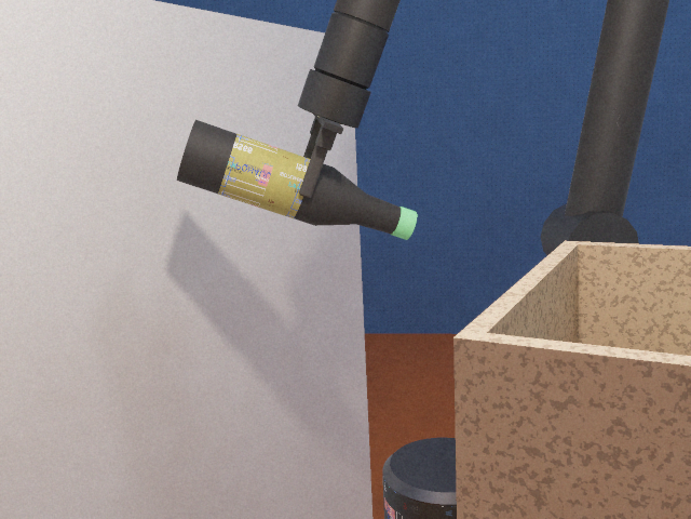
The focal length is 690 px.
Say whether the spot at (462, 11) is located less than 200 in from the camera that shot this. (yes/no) Yes
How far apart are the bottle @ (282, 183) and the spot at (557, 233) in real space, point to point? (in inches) 10.9 in
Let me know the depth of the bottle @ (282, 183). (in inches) 25.2 in
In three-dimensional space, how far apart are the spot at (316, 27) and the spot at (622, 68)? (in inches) 90.9 in
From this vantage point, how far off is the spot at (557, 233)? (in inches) 27.0 in
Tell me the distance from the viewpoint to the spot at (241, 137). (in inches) 25.4 in
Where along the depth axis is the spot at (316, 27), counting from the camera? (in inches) 109.7 in
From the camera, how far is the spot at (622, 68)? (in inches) 25.1 in
